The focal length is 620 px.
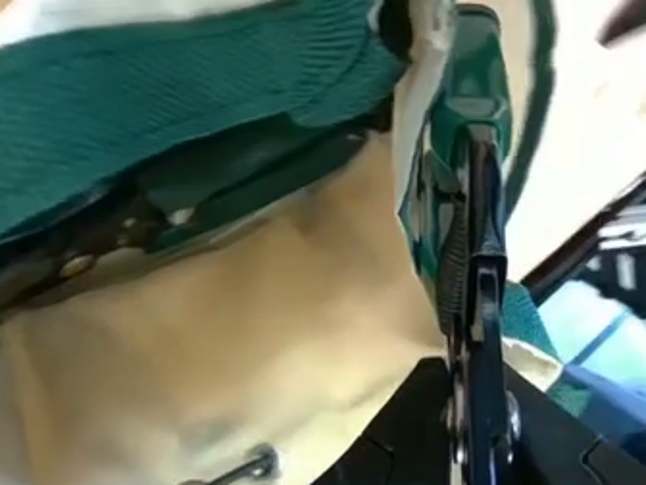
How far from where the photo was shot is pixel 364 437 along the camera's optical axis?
73 millimetres

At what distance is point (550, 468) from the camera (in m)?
0.063

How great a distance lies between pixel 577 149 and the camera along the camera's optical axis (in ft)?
1.162

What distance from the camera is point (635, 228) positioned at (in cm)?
39.4

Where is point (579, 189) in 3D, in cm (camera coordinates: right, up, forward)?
(16.0, 3.3, 37.3)

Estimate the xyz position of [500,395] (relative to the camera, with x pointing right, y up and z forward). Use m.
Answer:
(0.024, -0.021, 0.082)

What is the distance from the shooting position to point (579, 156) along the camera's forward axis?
359 millimetres

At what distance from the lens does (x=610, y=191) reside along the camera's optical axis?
39.1cm

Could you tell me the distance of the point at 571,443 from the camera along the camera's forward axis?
6.8 centimetres

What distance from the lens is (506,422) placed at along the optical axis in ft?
0.249

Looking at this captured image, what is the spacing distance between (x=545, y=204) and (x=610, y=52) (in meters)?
0.091

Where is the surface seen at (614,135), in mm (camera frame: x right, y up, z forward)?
(179, 66, 367)

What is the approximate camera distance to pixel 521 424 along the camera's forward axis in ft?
0.245
